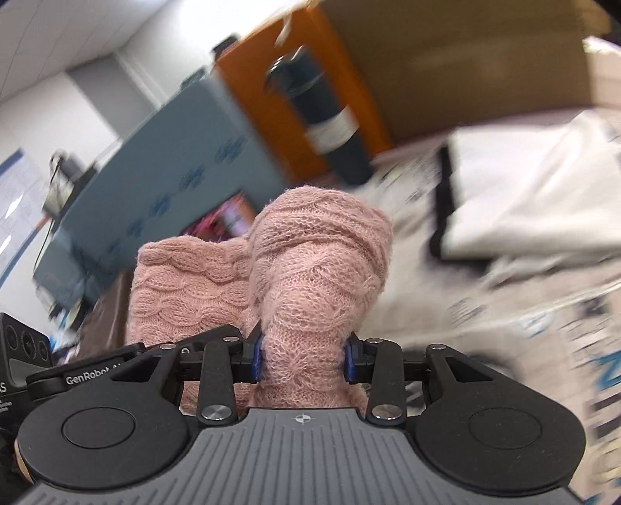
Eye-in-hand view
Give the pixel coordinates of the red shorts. not in the image
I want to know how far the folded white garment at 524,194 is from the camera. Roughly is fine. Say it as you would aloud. two hundred six millimetres
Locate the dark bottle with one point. 330,117
